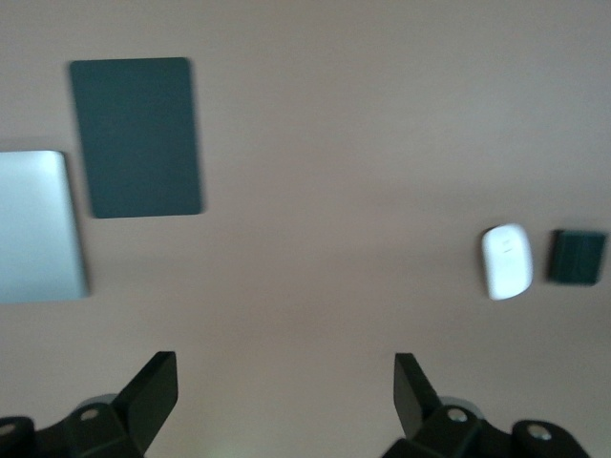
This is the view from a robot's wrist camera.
Input: For this image, is the camera closer to the spot at <97, 421> or not, when compared with the spot at <506, 74>?
Output: yep
Input: For this image, is the camera closer to the spot at <442, 342> or not, when compared with the spot at <261, 56>?
Output: nope
Input: For this image, is the camera closer to the spot at <533, 417> or not, when compared with the spot at <269, 206>?
Output: nope
Input: Depth of the spot at <387, 385> from the viewer?
Output: around 59.3 cm
Input: How far is the spot at <506, 74> from the spot at <269, 206>?
Output: around 37.3 cm
Input: Measure the straight-line distance from the spot at <261, 56> to the spot at <97, 421>.
Output: around 47.8 cm
Input: Between the spot at <442, 342> and the spot at <533, 417>, what's the distance?
Output: around 22.0 cm
